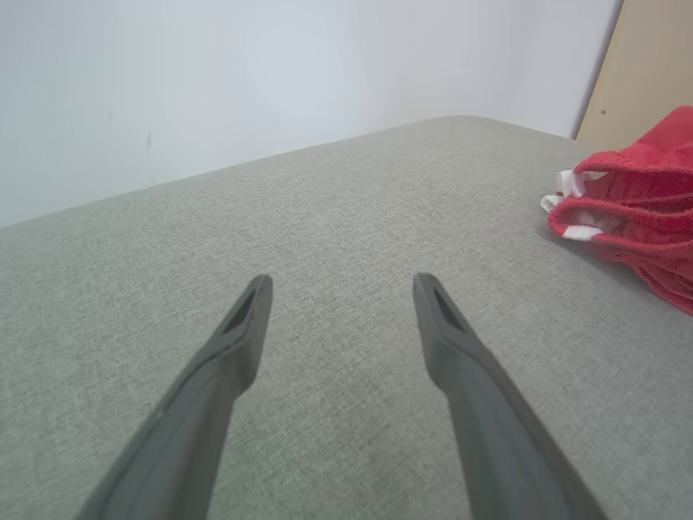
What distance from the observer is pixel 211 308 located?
0.179 meters

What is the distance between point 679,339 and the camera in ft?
0.599

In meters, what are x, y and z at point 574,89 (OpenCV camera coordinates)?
(0.651, -0.488, 1.015)

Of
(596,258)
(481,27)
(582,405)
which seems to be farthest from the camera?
(481,27)

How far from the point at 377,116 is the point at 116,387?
2.066 ft

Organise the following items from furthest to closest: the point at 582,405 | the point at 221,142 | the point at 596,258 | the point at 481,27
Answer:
the point at 481,27
the point at 221,142
the point at 596,258
the point at 582,405

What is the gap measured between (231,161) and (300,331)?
436mm

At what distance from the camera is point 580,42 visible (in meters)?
0.931

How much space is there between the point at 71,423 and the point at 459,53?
0.818 meters

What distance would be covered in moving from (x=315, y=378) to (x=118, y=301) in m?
0.116

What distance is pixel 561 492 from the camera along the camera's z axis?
2.07 inches

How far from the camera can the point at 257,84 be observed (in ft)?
1.672

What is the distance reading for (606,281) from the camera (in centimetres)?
21.5

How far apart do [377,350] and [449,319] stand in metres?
0.075

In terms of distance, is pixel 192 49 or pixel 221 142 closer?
pixel 192 49

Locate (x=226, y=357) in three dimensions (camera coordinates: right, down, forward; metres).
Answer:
(-0.027, 0.022, 0.077)

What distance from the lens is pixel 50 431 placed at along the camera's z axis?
0.124 meters

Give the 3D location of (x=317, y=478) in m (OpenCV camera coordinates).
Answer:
(-0.010, 0.077, 0.120)

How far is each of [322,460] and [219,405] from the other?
7.0cm

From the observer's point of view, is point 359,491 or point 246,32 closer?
point 359,491

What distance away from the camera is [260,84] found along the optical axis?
51.2cm

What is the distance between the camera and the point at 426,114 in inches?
28.69

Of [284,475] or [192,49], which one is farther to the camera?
[192,49]
